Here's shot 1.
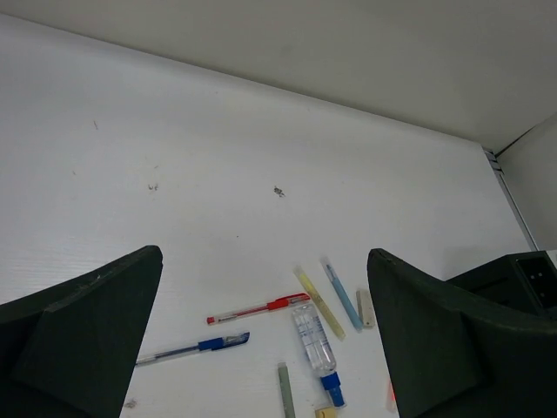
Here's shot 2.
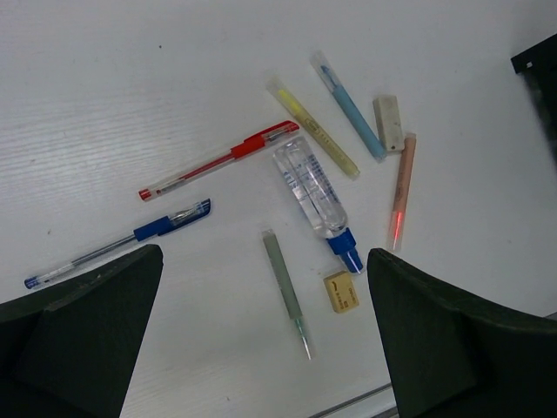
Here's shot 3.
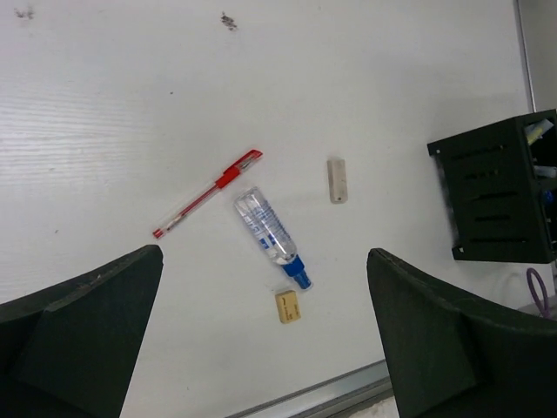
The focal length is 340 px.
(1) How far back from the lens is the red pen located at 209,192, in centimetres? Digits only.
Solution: 36.1
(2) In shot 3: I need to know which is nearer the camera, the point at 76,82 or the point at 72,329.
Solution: point at 72,329
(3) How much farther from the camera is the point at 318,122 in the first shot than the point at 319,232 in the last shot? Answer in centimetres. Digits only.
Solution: 27.3
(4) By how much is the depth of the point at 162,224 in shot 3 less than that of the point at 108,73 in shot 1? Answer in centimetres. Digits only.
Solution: 21.8
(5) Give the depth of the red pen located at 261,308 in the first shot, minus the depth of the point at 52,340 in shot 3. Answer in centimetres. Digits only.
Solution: 37.7
